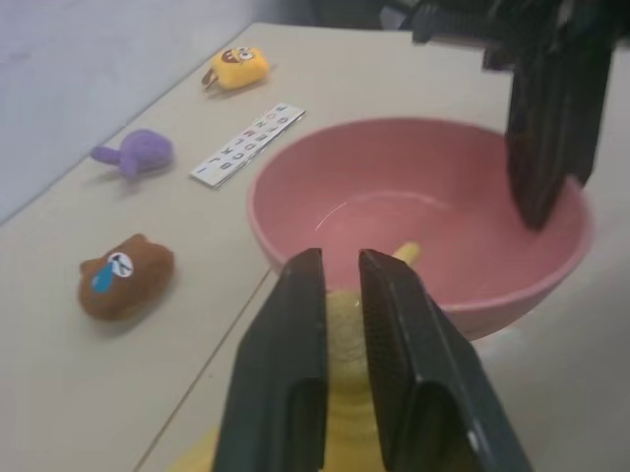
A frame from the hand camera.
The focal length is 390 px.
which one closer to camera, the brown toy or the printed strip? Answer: brown toy
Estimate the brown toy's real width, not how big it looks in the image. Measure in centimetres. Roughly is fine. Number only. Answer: 7
